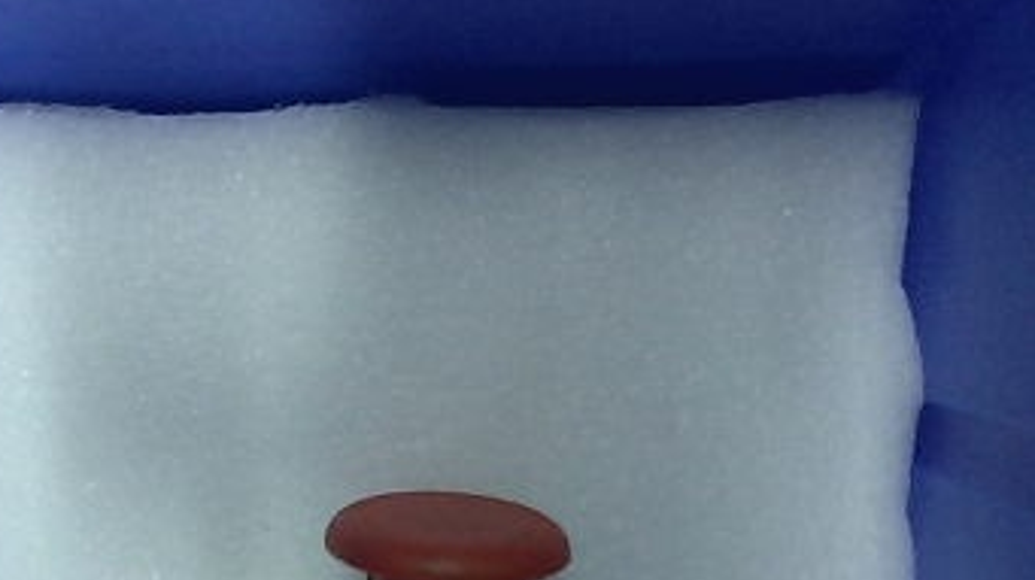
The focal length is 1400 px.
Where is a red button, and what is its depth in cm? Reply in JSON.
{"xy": [435, 551], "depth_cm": 20.6}
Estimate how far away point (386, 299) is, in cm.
22.6
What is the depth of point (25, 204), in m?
0.223
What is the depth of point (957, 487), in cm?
21.9
